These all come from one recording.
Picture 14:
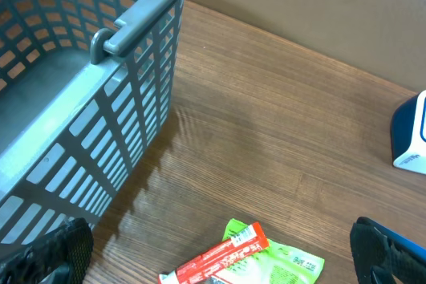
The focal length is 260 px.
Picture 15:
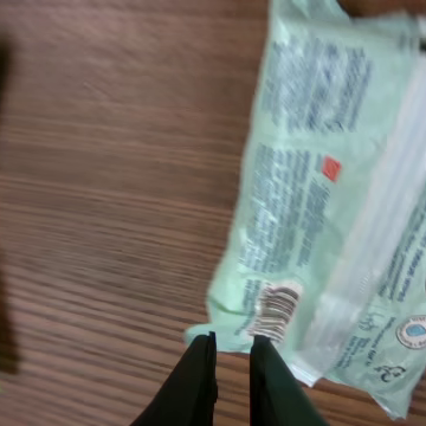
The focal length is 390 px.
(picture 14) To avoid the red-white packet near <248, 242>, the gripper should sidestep left.
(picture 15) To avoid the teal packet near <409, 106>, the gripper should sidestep left.
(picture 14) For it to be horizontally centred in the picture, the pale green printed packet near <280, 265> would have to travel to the left.
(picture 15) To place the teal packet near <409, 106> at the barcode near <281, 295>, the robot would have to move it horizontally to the left in the image.
